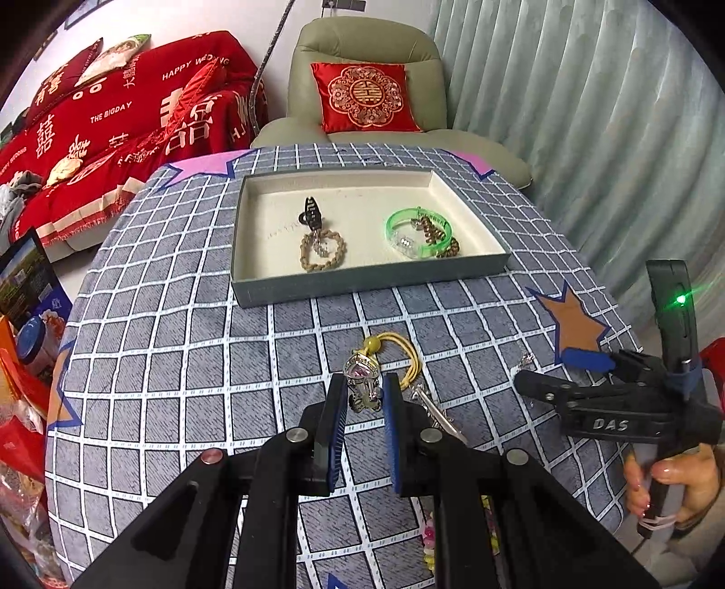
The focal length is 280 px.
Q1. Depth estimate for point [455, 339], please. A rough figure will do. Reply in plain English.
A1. 24 centimetres from the camera.

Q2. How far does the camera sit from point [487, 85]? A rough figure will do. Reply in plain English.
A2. About 89 centimetres from the camera.

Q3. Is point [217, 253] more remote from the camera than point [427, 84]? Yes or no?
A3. no

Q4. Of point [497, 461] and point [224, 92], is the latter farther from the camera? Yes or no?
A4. yes

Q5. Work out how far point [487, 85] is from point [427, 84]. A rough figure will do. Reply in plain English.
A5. Roughly 29 centimetres in a straight line.

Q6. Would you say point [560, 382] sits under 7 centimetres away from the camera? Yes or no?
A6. no

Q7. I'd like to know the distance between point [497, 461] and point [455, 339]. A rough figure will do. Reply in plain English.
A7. I'd say 18 centimetres.

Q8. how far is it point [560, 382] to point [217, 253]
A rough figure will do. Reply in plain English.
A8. I get 34 centimetres.

